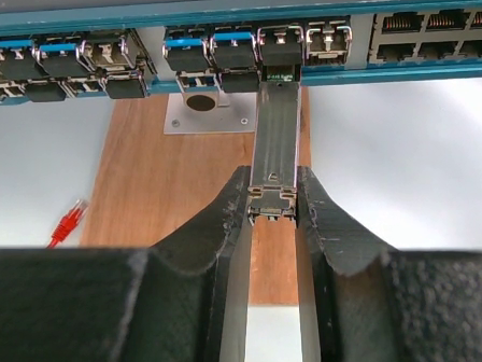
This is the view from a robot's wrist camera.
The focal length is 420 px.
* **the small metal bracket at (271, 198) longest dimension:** 0.05 meters
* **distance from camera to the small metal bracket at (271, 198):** 0.12 meters
